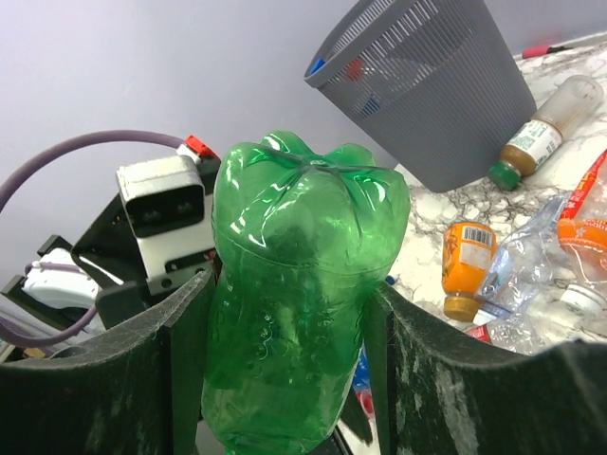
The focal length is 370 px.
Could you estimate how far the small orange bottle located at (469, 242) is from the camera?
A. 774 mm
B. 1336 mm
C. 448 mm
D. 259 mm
C

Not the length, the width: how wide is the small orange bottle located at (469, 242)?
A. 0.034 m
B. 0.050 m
B

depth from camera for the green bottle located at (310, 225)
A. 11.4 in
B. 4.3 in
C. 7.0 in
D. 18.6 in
B

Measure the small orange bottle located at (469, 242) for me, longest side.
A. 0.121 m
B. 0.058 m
A

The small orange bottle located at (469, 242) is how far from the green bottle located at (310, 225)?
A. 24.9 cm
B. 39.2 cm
B

